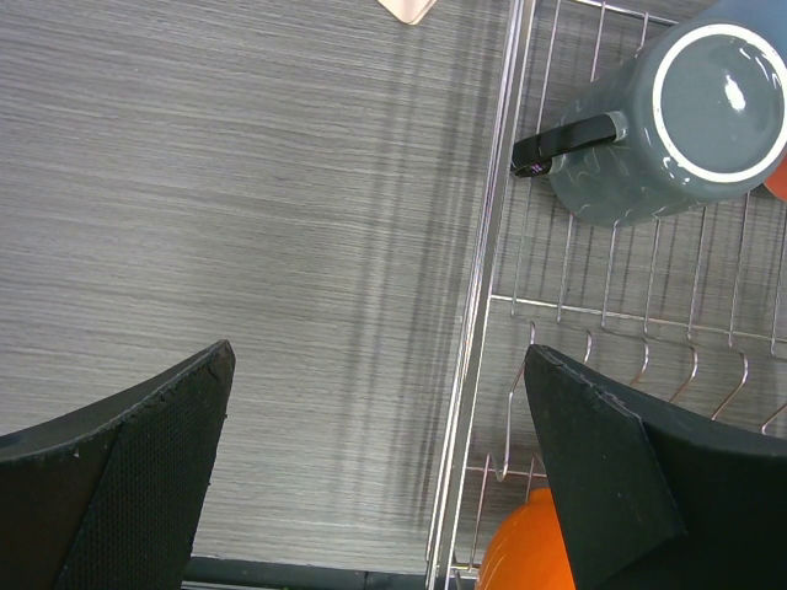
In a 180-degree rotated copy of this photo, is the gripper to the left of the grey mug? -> No.
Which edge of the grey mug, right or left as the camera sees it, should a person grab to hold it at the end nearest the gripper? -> Left.
